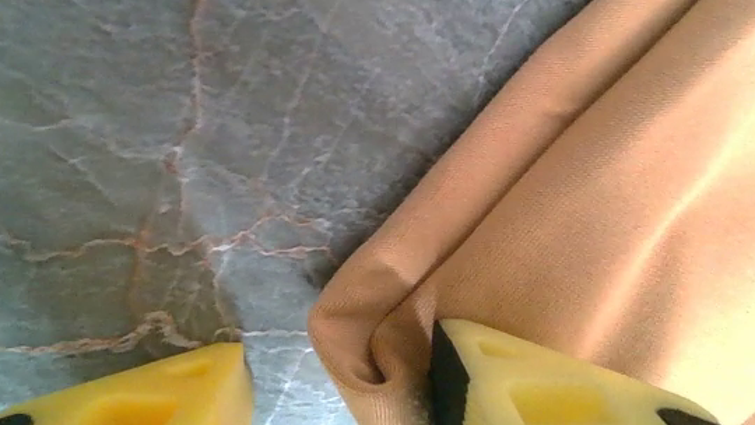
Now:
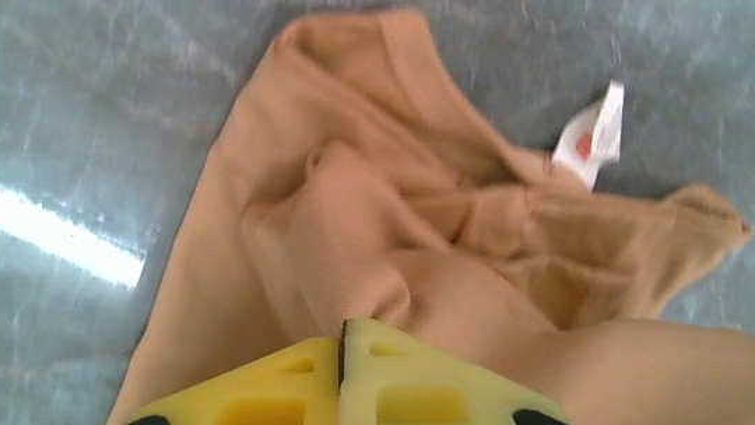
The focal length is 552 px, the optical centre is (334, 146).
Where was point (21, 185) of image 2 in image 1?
out of view
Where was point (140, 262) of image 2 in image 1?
out of view
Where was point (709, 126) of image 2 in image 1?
out of view
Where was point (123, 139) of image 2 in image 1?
out of view
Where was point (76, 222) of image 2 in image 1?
out of view
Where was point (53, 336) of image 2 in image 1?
out of view
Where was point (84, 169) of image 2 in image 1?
out of view
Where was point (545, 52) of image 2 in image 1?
out of view
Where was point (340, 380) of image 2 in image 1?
on the gripper
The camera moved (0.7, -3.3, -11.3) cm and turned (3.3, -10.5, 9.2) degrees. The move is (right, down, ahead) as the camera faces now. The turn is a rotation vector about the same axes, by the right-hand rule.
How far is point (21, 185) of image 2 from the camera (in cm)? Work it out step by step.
Same point in image 1: out of view, so can't triangulate
Depth: about 14.9 cm
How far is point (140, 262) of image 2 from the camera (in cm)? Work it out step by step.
Same point in image 1: out of view, so can't triangulate
Depth: about 16.7 cm
